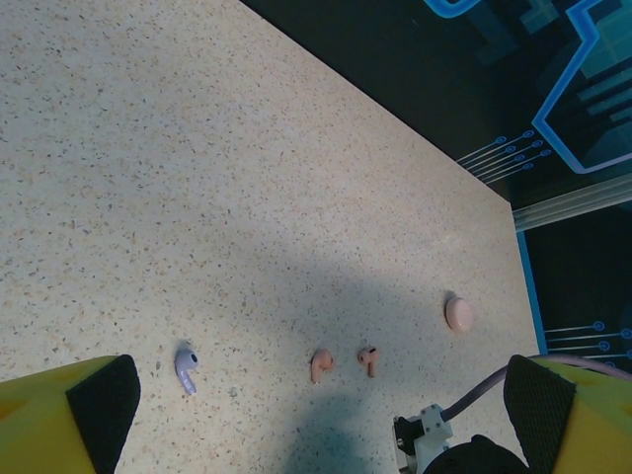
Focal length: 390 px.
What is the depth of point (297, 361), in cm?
35.1
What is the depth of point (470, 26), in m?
0.472
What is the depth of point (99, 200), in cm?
27.6
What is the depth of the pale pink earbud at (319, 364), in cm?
34.7
